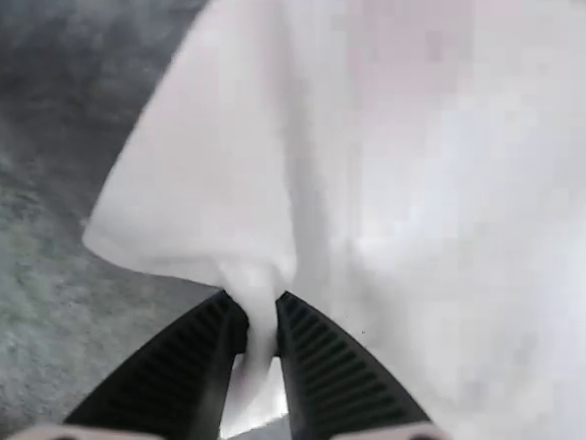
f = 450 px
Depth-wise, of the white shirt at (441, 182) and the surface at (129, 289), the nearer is the white shirt at (441, 182).
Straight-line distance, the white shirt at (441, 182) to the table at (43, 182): 0.116 meters.
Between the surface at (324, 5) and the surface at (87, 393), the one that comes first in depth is the surface at (324, 5).
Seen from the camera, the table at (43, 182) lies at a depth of 0.133 meters.
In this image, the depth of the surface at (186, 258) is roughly 0.137 meters.
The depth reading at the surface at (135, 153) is 0.126 meters.
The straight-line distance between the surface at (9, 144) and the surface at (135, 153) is 0.037 meters.
